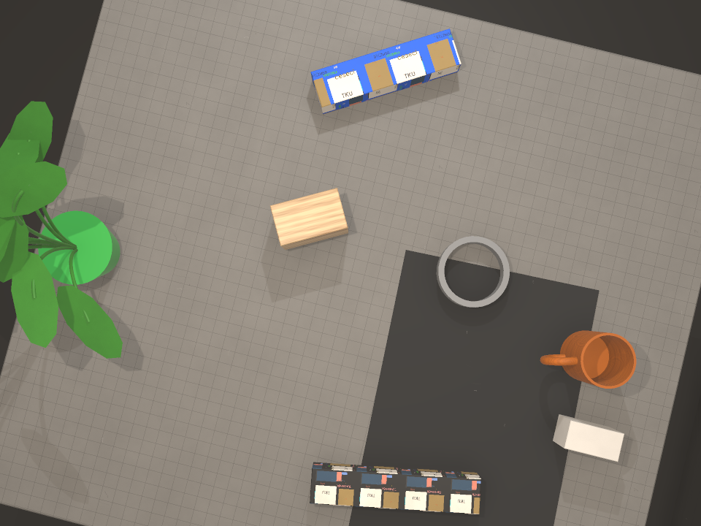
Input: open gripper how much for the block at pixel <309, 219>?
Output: 57 millimeters
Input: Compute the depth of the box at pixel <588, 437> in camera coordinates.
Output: 997 millimeters
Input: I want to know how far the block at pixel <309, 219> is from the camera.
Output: 1002 millimeters
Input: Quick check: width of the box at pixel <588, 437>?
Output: 38 millimeters
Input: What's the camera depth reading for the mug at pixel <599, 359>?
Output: 1057 millimeters
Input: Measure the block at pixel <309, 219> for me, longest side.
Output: 84 millimeters
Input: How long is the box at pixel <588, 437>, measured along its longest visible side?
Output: 82 millimeters
